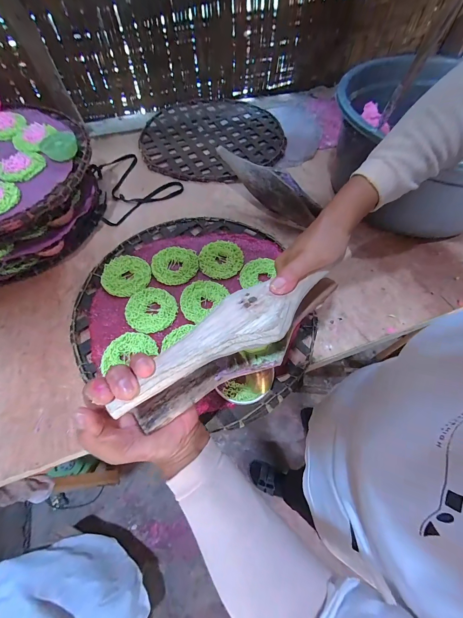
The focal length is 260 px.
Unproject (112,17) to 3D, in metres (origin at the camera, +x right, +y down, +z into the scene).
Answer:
(-0.295, -0.726, 0.655)

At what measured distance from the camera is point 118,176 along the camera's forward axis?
0.62 m

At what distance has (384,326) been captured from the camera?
43.0 centimetres

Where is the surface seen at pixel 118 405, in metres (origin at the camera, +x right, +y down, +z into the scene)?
(-0.085, 0.072, 0.196)

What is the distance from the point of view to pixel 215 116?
2.456 feet

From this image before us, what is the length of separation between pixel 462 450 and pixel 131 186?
0.68 m

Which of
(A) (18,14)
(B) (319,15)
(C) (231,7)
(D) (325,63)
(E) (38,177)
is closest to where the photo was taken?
(E) (38,177)

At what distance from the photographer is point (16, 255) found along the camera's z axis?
1.414 feet

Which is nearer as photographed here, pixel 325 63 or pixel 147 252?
pixel 147 252

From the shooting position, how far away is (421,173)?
0.835ft

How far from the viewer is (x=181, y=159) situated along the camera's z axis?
25.10 inches

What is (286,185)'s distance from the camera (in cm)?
50.1

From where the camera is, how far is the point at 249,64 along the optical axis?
788mm

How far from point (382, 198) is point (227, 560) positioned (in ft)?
1.23

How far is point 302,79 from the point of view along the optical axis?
2.878ft

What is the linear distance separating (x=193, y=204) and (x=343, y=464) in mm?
530

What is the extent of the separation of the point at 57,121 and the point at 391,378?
72.8 cm

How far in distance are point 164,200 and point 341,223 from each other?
42.5 cm

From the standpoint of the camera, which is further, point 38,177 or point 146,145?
point 146,145

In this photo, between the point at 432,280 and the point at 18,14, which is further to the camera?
the point at 18,14

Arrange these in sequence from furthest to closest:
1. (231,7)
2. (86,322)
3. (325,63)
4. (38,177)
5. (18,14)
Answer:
(325,63) > (231,7) > (18,14) > (38,177) > (86,322)

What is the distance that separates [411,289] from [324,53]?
94.1 centimetres

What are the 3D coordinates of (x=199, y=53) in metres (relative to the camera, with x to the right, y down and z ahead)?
(-0.091, -0.717, 0.738)
